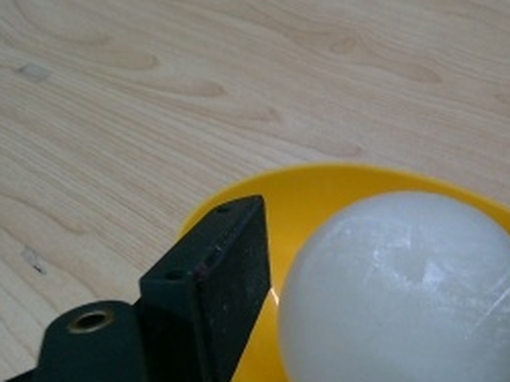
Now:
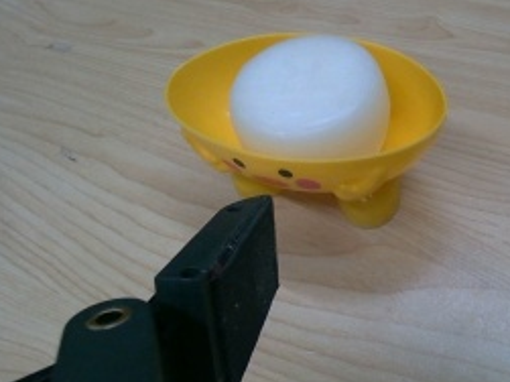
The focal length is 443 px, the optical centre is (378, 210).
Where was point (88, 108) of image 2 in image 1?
[65, 181]
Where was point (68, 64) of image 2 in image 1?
[43, 101]
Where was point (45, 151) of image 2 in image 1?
[2, 249]
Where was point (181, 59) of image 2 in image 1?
[195, 114]
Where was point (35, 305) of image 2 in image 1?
out of view
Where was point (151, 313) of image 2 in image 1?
on the gripper
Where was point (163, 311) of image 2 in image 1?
on the gripper
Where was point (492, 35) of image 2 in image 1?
out of view
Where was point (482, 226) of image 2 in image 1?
out of view
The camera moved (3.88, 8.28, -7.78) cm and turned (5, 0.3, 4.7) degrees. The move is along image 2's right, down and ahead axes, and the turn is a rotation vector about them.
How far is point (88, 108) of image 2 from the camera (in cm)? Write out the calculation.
Same point in image 1: (65, 181)
Lens distortion: small
With the camera's turn undone = (65, 181) rotated by (-5, -0.3, -4.7) degrees = (62, 246)
Parallax in y = 246 - 108 = 138 px
Pixels from centre = 246 - 210 = 36 px
Depth = (focal length · move down - pixels from centre · move ahead) / parallax = (443 · 8.28 - 36 · (-7.78)) / 138 = (3668.04 - (-280.08)) / 138 = 3948.12 / 138 = 28.6 cm
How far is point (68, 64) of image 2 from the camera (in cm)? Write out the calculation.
Same point in image 1: (43, 101)
Lens distortion: small
With the camera's turn undone = (43, 101) rotated by (-5, -0.3, -4.7) degrees = (38, 168)
Parallax in y = 168 - 64 = 104 px
Pixels from centre = 168 - 210 = -42 px
Depth = (focal length · move down - pixels from centre · move ahead) / parallax = (443 · 8.28 - (-42) · (-7.78)) / 104 = (3668.04 - 326.76) / 104 = 3341.28 / 104 = 32.1 cm
